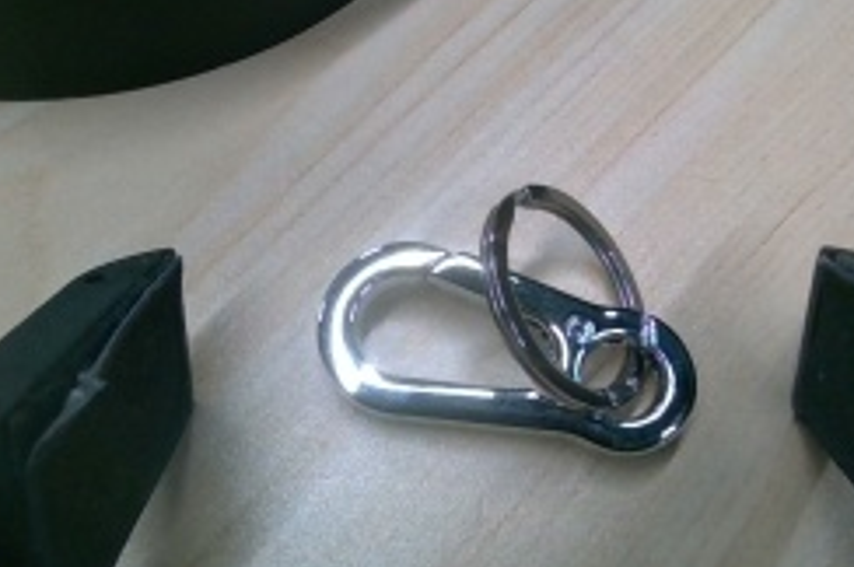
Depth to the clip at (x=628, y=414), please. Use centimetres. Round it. Along the camera's viewing axis, the clip at (x=628, y=414) is 10 cm out.
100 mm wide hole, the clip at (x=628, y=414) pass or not Yes
